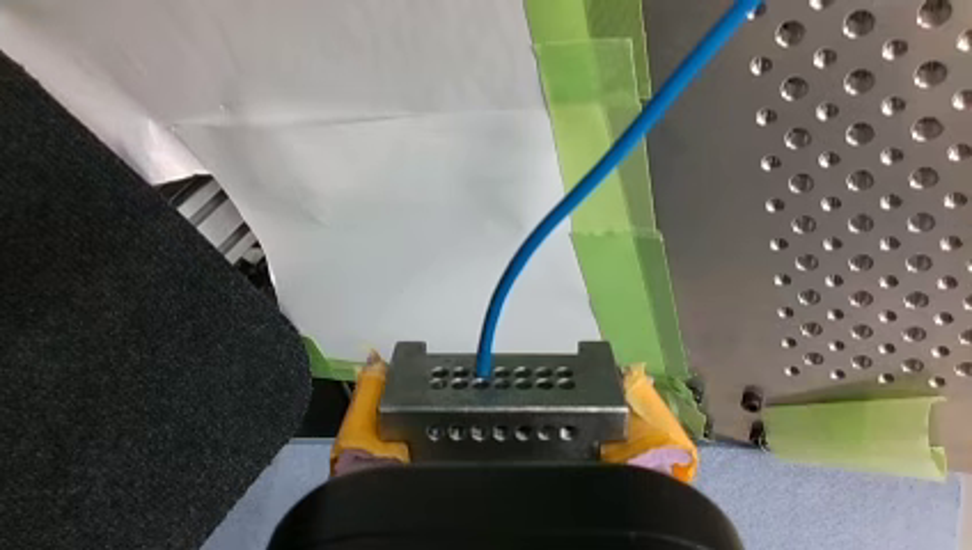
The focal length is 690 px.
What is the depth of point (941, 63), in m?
0.22
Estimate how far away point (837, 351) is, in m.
0.32
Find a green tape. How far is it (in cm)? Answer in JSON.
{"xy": [865, 436], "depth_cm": 33.1}
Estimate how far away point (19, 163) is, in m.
0.41
